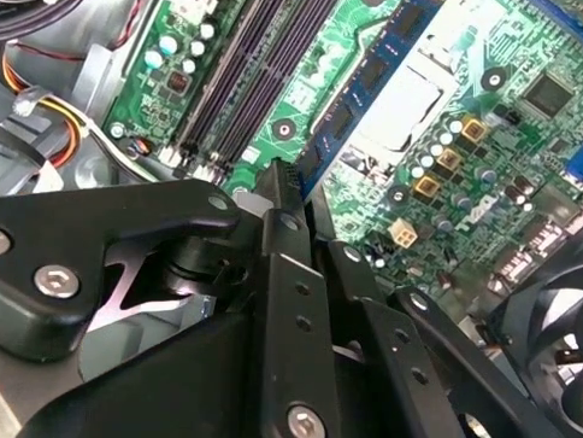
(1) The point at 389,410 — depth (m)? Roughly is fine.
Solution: 0.08 metres
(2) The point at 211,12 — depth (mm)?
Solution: 196 millimetres
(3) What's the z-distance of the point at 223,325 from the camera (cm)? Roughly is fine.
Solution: 8 centimetres
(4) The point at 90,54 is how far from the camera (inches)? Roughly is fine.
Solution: 9 inches
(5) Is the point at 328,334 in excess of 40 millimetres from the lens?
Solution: Yep
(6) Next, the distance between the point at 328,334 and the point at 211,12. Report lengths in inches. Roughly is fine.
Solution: 6 inches
